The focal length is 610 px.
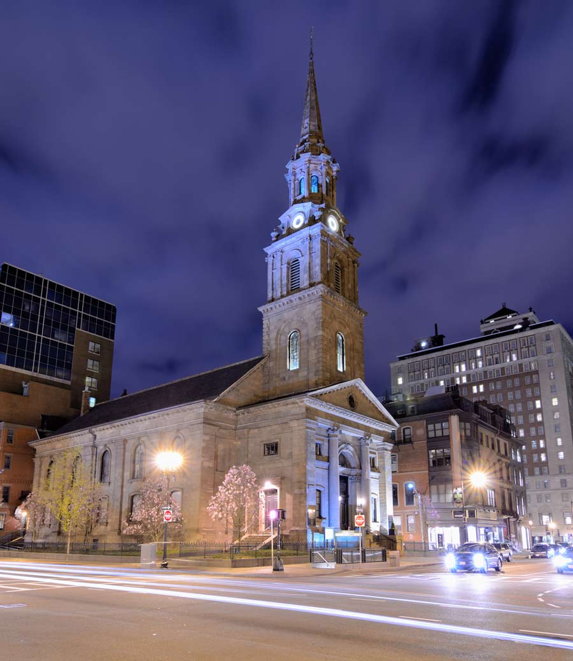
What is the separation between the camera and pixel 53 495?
54188mm

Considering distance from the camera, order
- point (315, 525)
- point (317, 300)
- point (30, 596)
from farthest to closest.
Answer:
point (317, 300)
point (315, 525)
point (30, 596)

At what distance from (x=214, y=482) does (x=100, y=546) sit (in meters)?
12.2

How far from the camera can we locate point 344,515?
5181 cm

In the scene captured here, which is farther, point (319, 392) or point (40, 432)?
point (40, 432)

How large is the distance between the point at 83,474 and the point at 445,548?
3560cm

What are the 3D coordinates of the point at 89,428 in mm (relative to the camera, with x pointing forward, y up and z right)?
(61594, -9892, -19881)

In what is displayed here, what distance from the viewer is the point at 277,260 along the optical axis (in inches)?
2308

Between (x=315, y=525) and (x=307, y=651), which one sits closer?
(x=307, y=651)

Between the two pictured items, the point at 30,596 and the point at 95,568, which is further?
the point at 95,568

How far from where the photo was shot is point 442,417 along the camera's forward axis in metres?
69.4

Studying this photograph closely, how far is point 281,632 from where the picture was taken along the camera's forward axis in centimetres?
1079

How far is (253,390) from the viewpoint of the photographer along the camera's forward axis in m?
53.6

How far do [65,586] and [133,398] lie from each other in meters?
50.3

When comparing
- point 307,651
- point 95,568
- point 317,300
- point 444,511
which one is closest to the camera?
point 307,651

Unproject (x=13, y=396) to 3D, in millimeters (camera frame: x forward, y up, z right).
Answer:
(73062, -7848, -32726)

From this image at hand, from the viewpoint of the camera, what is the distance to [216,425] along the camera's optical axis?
163 ft

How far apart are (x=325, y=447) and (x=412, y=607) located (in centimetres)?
3465

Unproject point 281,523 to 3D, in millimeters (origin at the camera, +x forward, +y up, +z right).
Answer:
(44875, -14180, -351)

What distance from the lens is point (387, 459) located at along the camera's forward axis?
57.2m

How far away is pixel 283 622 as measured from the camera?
11.9 metres

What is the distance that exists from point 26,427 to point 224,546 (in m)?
41.9

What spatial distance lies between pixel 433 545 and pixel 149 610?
186 ft
